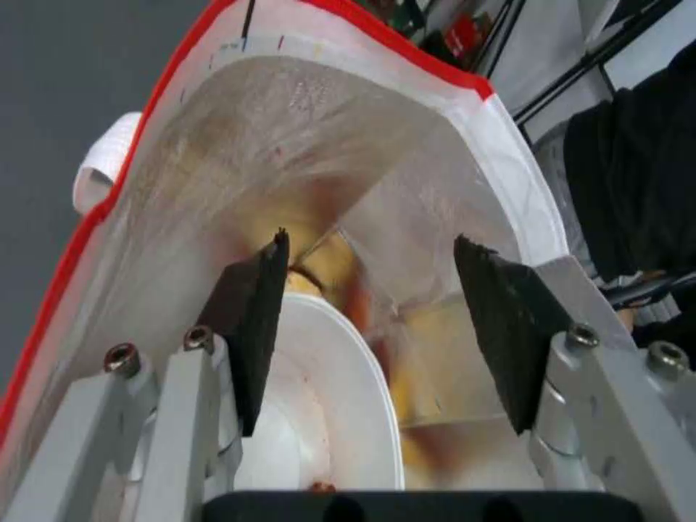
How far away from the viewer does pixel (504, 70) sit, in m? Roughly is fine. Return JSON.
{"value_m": 2.65}
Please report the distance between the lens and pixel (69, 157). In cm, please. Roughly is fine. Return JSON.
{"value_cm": 33}
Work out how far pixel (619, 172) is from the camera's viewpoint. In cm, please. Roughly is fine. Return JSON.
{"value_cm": 69}
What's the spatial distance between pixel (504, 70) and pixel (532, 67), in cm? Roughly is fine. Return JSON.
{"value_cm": 19}
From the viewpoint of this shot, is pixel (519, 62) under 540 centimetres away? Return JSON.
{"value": true}
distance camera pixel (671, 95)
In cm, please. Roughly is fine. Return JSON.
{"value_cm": 64}
